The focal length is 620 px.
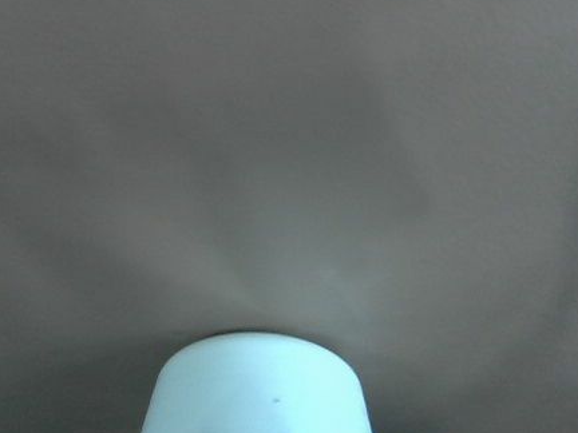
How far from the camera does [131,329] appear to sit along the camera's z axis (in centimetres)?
16.8

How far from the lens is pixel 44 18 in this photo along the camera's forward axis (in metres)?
0.097

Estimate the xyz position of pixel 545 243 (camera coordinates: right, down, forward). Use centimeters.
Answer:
(5.3, 0.6, 13.4)

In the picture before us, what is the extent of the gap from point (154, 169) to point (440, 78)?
0.056m

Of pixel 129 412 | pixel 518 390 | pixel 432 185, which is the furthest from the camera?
pixel 129 412

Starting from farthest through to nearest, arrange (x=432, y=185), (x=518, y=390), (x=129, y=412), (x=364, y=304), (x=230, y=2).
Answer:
1. (x=129, y=412)
2. (x=518, y=390)
3. (x=364, y=304)
4. (x=432, y=185)
5. (x=230, y=2)

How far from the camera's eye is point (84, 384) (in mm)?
194

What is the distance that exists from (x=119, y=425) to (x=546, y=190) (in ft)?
0.537

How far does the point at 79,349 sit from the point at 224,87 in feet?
0.350

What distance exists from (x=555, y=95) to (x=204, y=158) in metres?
0.062

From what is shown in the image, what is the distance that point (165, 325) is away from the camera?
16.5cm

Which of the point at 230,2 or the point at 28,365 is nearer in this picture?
the point at 230,2

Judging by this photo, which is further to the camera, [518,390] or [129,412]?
[129,412]

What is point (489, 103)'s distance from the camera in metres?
0.107

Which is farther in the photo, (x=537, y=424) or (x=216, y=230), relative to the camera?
(x=537, y=424)

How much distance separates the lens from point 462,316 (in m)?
0.155

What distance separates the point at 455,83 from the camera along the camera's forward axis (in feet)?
0.342

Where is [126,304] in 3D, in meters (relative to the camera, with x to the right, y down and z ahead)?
(-0.042, 0.023, 0.159)

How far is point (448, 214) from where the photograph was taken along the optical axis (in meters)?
0.128

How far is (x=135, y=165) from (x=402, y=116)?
5.1cm

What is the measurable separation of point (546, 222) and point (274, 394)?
6.8 centimetres

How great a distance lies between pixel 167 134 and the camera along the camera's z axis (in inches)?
4.51

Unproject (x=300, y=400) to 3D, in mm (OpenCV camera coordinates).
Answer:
(2, 42, 143)
